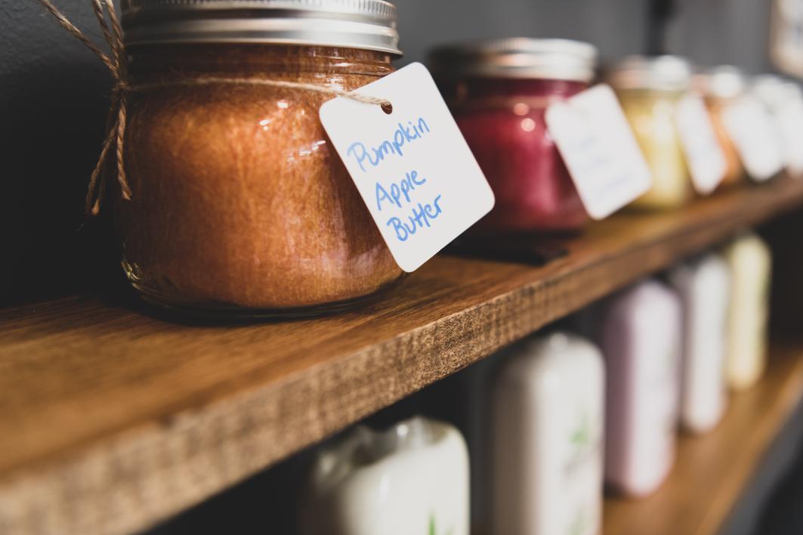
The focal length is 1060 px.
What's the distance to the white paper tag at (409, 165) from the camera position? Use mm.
~294 mm
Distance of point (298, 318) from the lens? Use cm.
~28.8 cm
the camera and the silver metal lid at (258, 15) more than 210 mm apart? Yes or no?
yes
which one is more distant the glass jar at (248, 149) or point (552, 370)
point (552, 370)
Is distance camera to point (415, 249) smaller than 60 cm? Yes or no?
yes
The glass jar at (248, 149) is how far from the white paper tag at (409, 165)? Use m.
~0.047 m
